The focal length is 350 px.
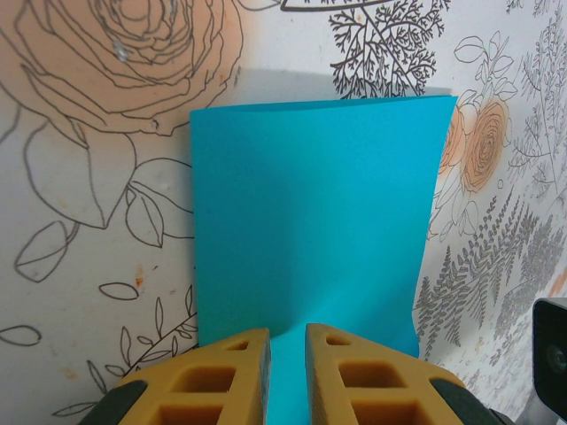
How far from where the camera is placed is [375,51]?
8.8cm

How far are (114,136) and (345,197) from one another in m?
0.059

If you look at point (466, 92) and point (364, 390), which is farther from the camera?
point (466, 92)

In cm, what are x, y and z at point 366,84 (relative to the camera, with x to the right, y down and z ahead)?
(2.2, -3.3, 8.9)

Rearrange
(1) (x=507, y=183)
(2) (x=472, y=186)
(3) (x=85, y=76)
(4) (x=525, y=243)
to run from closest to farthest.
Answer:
(3) (x=85, y=76)
(2) (x=472, y=186)
(1) (x=507, y=183)
(4) (x=525, y=243)

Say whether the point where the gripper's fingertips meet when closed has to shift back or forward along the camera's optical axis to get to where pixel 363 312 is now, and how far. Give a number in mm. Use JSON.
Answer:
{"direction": "forward", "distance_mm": 28}

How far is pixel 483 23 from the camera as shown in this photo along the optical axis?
0.386 ft

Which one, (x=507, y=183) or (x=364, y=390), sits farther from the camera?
(x=507, y=183)

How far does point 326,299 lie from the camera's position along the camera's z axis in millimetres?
104

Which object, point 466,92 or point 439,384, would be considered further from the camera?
point 466,92

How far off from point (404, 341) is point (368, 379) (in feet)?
0.296

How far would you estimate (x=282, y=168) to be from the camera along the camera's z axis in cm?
7.7

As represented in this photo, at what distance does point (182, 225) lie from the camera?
0.224ft

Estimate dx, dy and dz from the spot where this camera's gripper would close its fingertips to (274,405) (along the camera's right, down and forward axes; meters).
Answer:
(-0.004, 0.023, 0.010)

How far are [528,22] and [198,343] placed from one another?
0.562ft

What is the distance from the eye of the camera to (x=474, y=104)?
0.430ft

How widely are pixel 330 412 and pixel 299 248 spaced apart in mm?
41

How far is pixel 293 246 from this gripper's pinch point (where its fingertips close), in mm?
27

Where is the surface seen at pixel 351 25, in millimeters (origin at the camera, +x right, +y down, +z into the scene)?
(17, -43, 80)

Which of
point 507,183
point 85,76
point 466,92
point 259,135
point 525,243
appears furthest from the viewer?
point 525,243

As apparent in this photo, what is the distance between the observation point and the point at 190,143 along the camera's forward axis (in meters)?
0.064

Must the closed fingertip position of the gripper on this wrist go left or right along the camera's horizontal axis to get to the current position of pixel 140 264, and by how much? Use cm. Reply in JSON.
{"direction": "left", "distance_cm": 2.8}

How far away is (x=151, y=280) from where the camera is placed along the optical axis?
0.221ft

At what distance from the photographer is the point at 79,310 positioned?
0.197 feet

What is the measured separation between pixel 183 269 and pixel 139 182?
0.068ft

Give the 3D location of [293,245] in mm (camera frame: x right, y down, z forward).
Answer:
(3, 8, 87)
